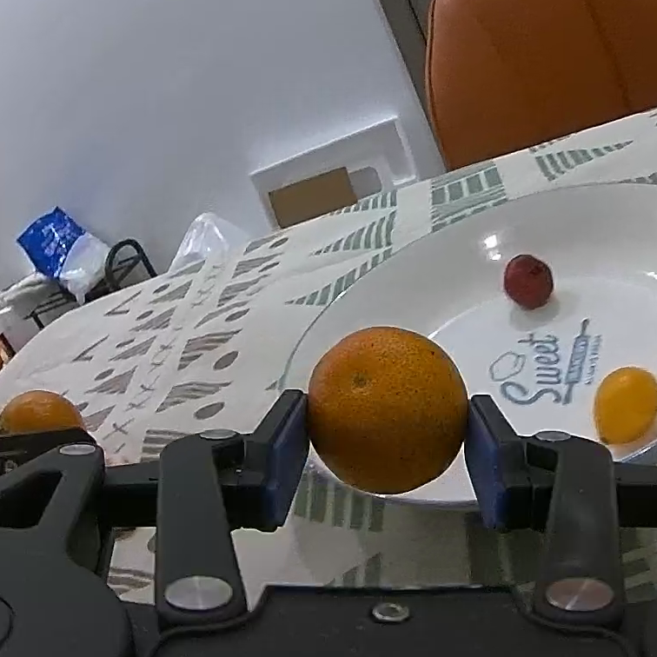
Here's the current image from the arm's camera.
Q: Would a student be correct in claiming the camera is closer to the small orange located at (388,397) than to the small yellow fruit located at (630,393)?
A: Yes
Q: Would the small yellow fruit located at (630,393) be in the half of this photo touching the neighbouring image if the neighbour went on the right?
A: Yes
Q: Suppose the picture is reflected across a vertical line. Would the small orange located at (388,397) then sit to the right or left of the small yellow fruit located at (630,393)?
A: Right
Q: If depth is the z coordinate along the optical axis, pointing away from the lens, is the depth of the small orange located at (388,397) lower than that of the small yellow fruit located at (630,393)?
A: Yes
